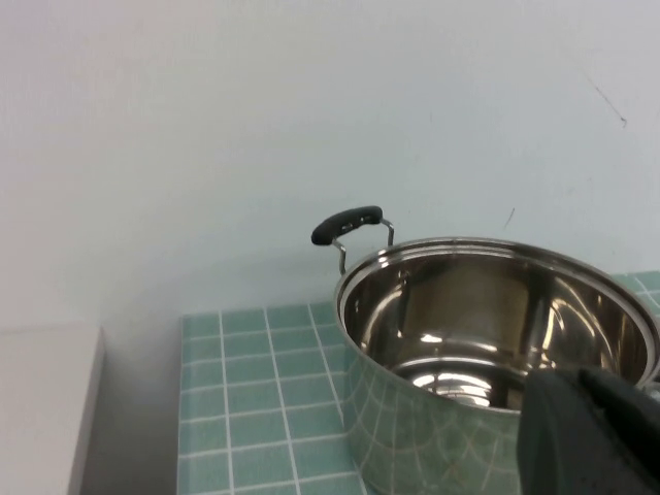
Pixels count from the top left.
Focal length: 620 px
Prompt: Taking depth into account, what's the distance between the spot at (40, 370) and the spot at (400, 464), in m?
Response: It comes to 0.361 m.

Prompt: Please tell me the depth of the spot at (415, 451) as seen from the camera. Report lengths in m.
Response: 0.407 m, roughly.

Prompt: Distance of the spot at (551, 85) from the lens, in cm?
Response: Approximately 62.4 cm.

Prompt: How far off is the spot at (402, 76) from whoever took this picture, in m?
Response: The spot at (402, 76) sits about 0.592 m away.

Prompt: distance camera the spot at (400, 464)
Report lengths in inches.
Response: I'd estimate 16.6 in.

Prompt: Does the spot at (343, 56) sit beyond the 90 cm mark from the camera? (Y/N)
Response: N

